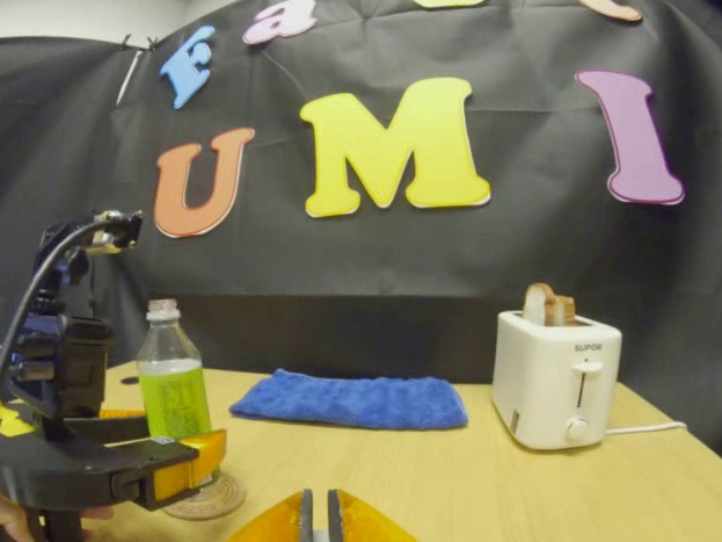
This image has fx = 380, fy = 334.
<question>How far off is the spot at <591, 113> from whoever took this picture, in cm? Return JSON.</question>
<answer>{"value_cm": 49.5}</answer>
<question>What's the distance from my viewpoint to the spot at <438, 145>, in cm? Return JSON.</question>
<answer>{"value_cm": 62.2}</answer>
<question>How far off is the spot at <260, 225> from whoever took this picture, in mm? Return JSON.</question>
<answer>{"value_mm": 734}</answer>
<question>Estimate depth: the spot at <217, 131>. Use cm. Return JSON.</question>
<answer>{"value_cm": 81.0}</answer>
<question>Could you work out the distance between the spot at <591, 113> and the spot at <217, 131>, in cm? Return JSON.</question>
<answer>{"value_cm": 80.9}</answer>
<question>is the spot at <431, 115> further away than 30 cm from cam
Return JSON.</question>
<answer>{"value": true}</answer>
